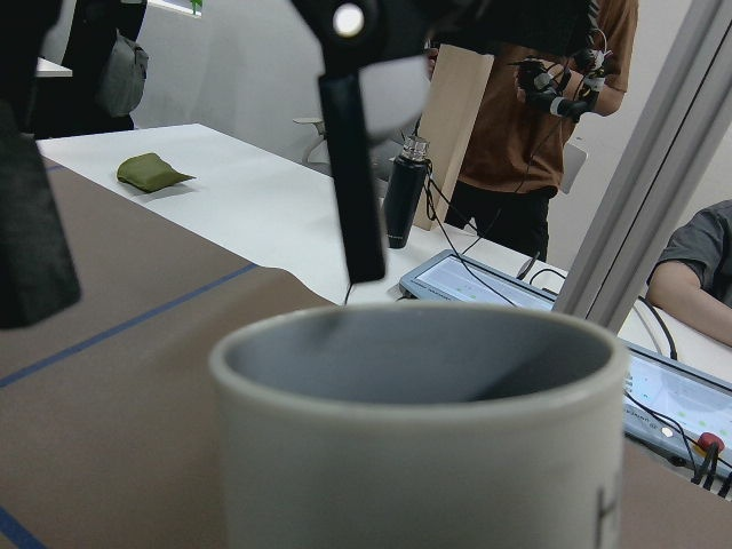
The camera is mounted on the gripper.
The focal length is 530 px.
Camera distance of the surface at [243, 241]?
38.7 inches

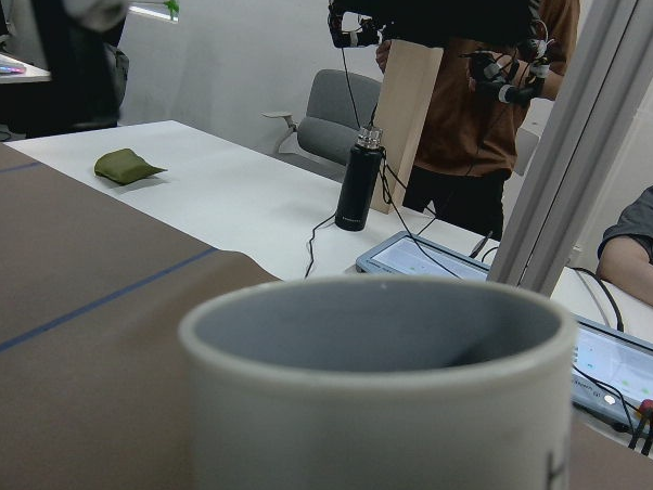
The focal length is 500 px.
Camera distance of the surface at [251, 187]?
48.7 inches

